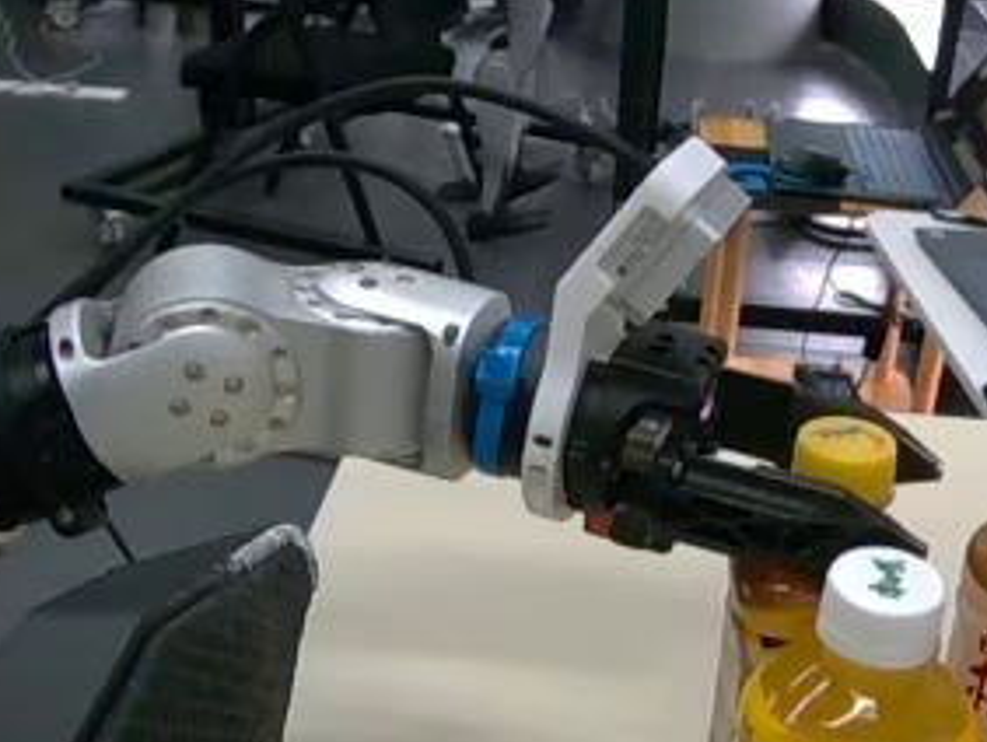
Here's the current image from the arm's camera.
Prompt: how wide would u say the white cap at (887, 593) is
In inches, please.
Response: 1.1 inches

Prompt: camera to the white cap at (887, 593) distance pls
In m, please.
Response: 0.326 metres

